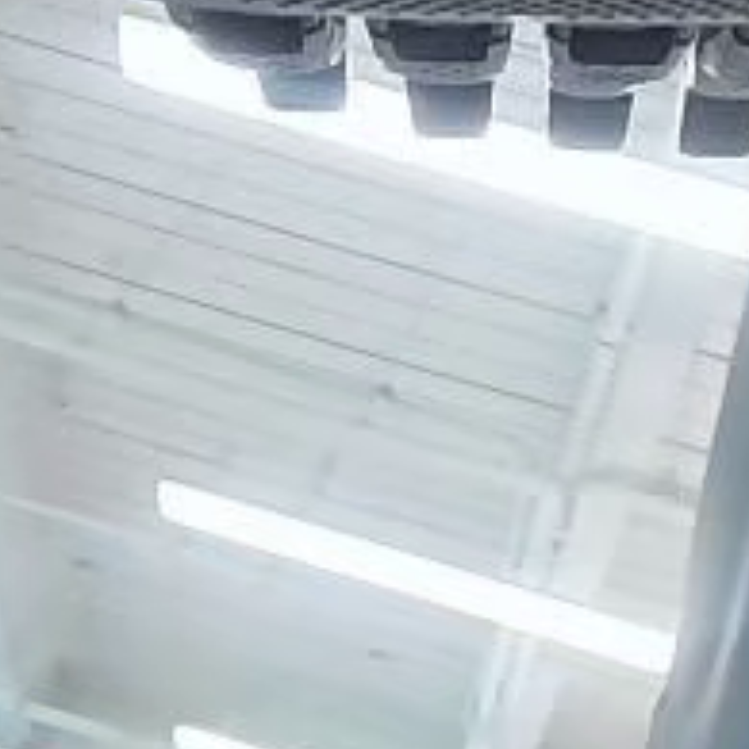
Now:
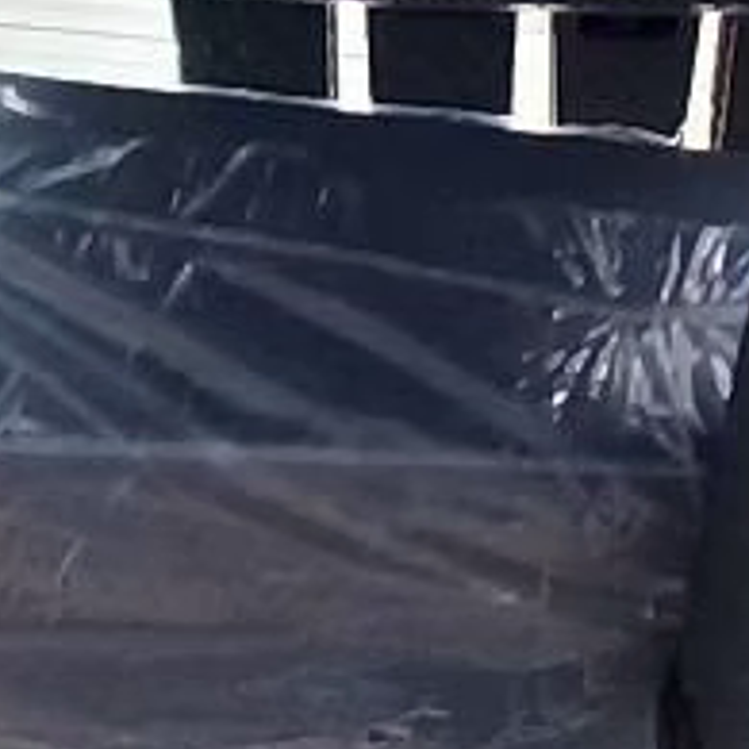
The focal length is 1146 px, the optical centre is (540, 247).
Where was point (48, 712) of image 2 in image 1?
out of view
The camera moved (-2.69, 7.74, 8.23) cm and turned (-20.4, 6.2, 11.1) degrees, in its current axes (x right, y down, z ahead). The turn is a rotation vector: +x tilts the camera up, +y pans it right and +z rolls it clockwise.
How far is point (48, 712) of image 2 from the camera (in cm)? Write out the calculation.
Match in image 1: out of view, so can't triangulate
Estimated depth ≈ 10.5 cm
